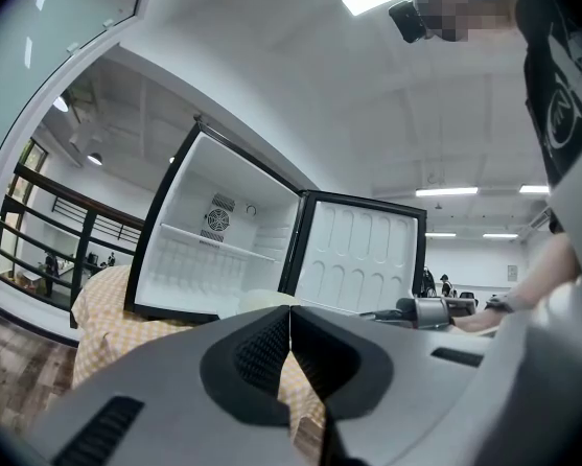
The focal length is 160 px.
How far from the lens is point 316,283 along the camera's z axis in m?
0.459

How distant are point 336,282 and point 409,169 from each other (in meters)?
3.996

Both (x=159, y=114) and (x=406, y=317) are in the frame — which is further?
(x=159, y=114)

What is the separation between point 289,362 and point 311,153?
7.825ft

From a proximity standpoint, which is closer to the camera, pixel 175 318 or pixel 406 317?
pixel 406 317

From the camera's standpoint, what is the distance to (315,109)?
2.206m

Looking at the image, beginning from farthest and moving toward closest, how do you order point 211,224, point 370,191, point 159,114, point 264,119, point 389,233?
point 370,191 → point 159,114 → point 264,119 → point 211,224 → point 389,233

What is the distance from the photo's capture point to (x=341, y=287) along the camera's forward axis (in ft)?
1.449

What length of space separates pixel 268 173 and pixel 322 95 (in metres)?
2.680

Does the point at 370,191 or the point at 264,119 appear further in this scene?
the point at 370,191

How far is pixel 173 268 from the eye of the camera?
0.442 m

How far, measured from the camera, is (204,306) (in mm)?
356

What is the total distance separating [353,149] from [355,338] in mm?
3674

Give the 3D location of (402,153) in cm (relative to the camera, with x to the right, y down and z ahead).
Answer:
(233.5, -164.8, 269.8)

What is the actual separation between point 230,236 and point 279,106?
199.2 centimetres

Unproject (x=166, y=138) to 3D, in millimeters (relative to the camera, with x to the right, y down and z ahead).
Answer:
(-2322, -1783, 2208)

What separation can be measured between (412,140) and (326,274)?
347.4 cm

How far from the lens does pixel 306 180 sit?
211.5cm

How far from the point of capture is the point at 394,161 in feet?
9.698

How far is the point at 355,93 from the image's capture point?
6.259 ft

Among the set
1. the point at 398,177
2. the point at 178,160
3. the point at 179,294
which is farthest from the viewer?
the point at 398,177

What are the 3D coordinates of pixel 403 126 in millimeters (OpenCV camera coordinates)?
(2040, -1887, 2174)

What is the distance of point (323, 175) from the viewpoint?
236.2cm
